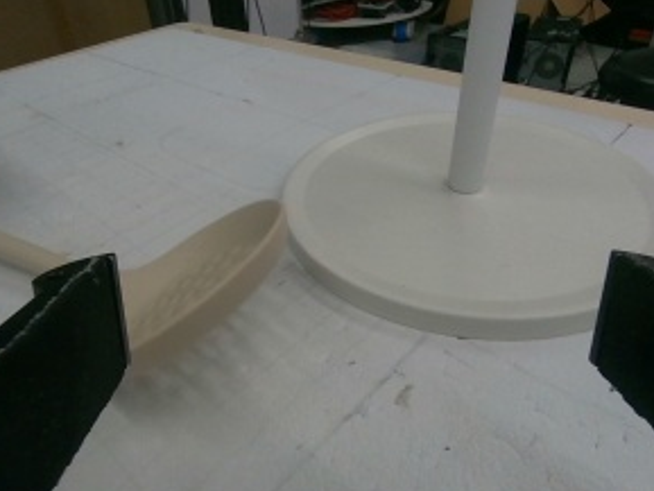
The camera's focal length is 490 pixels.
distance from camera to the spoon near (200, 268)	23 centimetres.
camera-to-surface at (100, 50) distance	61 centimetres.
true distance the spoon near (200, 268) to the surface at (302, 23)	274 centimetres.
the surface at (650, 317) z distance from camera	8 centimetres.
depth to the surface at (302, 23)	268 centimetres.
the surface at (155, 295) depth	22 centimetres.
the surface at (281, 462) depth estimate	16 centimetres.
